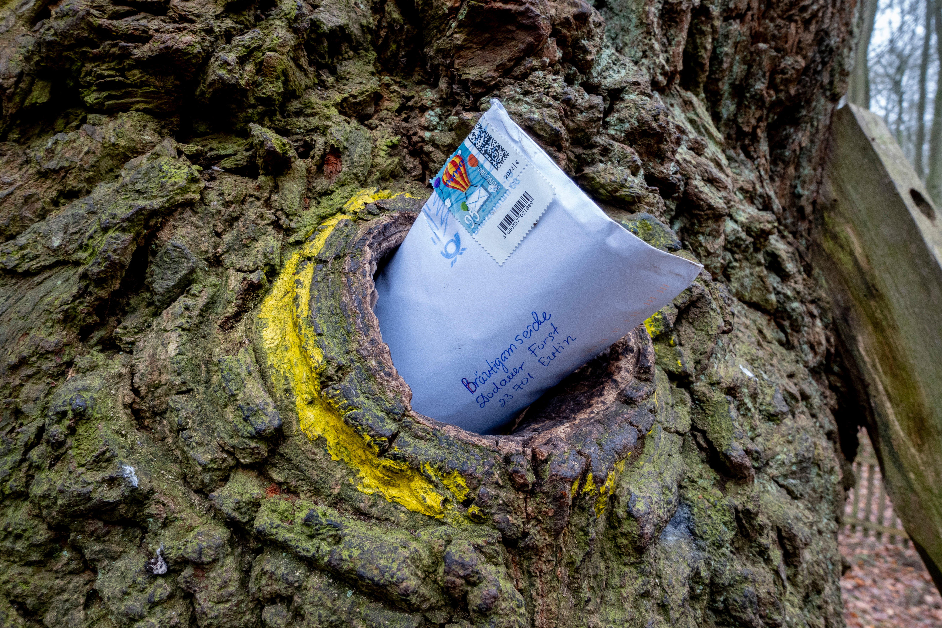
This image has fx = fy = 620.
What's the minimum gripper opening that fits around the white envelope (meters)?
0.123 m
